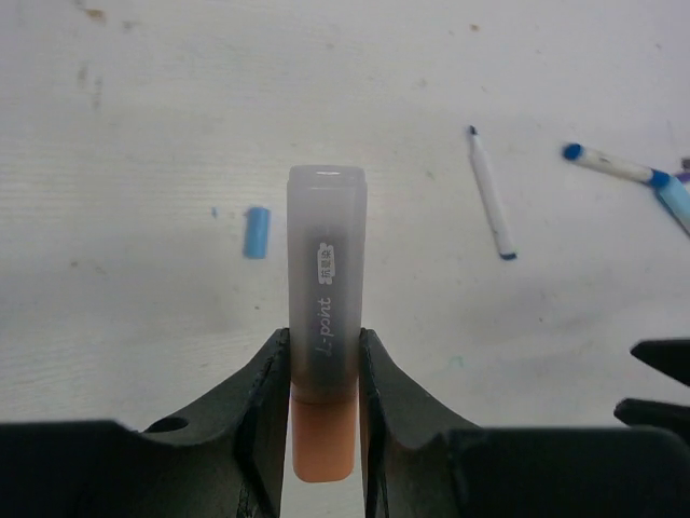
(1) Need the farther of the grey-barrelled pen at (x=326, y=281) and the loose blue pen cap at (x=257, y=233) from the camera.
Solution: loose blue pen cap
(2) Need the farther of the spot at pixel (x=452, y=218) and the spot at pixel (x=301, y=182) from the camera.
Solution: spot at pixel (x=452, y=218)
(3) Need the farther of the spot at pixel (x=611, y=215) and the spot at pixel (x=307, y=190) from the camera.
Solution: spot at pixel (x=611, y=215)
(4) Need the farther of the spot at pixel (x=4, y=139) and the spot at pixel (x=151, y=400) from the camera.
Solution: spot at pixel (x=151, y=400)
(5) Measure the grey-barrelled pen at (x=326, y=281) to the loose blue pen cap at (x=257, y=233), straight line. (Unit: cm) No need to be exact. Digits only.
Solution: 15
